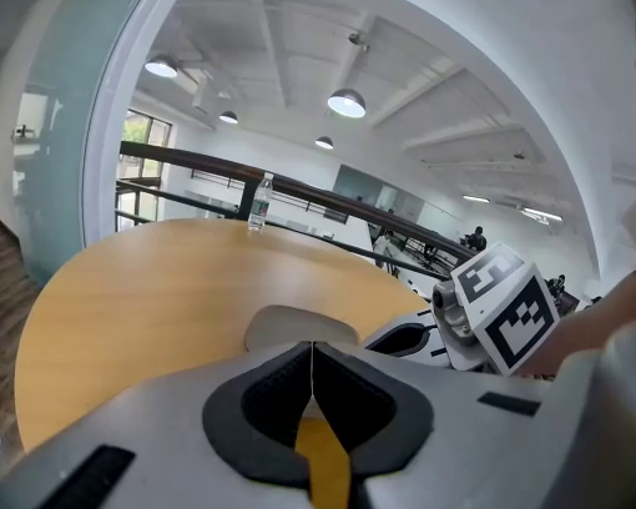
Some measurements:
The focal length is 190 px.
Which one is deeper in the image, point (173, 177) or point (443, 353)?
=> point (173, 177)
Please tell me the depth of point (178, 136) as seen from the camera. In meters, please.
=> 4.1 m
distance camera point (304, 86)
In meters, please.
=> 3.8 m
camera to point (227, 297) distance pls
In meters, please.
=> 0.3 m
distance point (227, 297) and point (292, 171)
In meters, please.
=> 6.1 m
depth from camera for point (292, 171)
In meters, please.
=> 5.7 m
